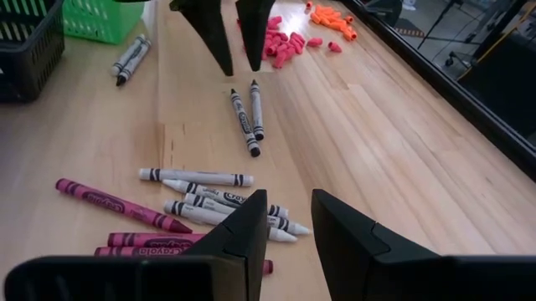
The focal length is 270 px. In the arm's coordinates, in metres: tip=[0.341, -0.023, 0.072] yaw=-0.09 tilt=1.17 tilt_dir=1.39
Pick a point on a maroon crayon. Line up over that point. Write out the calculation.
Maroon crayon: at (68, 186)
Spot straight below the gripper: (255, 276)
Offset right in the picture ≈ -0.124 m
Offset up in the picture ≈ 0.042 m
Picture right, in the arm's axes = (cos(yaw), sin(yaw)) = (cos(-0.09), sin(-0.09)) = (0.996, -0.090)
Picture up, in the arm's axes = (-sin(yaw), cos(yaw)) = (0.090, 0.996)
Move = offset right * picture right + offset up * picture up = -0.124 * (0.996, -0.090) + 0.042 * (0.090, 0.996) = (-0.120, 0.053) m
New position = tip + move = (0.341, -0.023) + (-0.120, 0.053) = (0.221, 0.030) m
Length of the move = sqrt((-0.120)^2 + 0.053^2) = 0.131 m
Lined up before the move (within 0.02 m)? 0.131 >= 0.02, so no
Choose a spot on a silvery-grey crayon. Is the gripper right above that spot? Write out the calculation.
Silvery-grey crayon: at (254, 147)
Spot straight below the gripper: (255, 276)
Offset right in the picture ≈ -0.006 m
Offset up in the picture ≈ 0.102 m
Picture right, in the arm's axes = (cos(yaw), sin(yaw)) = (cos(-0.09), sin(-0.09)) = (0.996, -0.090)
Picture up, in the arm's axes = (-sin(yaw), cos(yaw)) = (0.090, 0.996)
Move = offset right * picture right + offset up * picture up = -0.006 * (0.996, -0.090) + 0.102 * (0.090, 0.996) = (0.003, 0.102) m
New position = tip + move = (0.341, -0.023) + (0.003, 0.102) = (0.344, 0.079) m
Length of the move = sqrt(0.003^2 + 0.102^2) = 0.102 m
Lined up (within 0.02 m)? 0.102 >= 0.02, so no
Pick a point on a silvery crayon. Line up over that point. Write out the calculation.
Silvery crayon: at (135, 48)
Spot straight below the gripper: (255, 276)
Offset right in the picture ≈ -0.142 m
Offset up in the picture ≈ 0.219 m
Picture right, in the arm's axes = (cos(yaw), sin(yaw)) = (cos(-0.09), sin(-0.09)) = (0.996, -0.090)
Picture up, in the arm's axes = (-sin(yaw), cos(yaw)) = (0.090, 0.996)
Move = offset right * picture right + offset up * picture up = -0.142 * (0.996, -0.090) + 0.219 * (0.090, 0.996) = (-0.122, 0.231) m
New position = tip + move = (0.341, -0.023) + (-0.122, 0.231) = (0.219, 0.208) m
Length of the move = sqrt((-0.122)^2 + 0.231^2) = 0.261 m
Lined up before the move (within 0.02 m)? 0.261 >= 0.02, so no
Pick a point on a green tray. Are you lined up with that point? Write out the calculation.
Green tray: at (99, 20)
Spot straight below the gripper: (255, 276)
Offset right in the picture ≈ -0.178 m
Offset up in the picture ≈ 0.225 m
Picture right, in the arm's axes = (cos(yaw), sin(yaw)) = (cos(-0.09), sin(-0.09)) = (0.996, -0.090)
Picture up, in the arm's axes = (-sin(yaw), cos(yaw)) = (0.090, 0.996)
Move = offset right * picture right + offset up * picture up = -0.178 * (0.996, -0.090) + 0.225 * (0.090, 0.996) = (-0.157, 0.240) m
New position = tip + move = (0.341, -0.023) + (-0.157, 0.240) = (0.184, 0.217) m
Length of the move = sqrt((-0.157)^2 + 0.240^2) = 0.287 m
Lined up (within 0.02 m)? 0.287 >= 0.02, so no
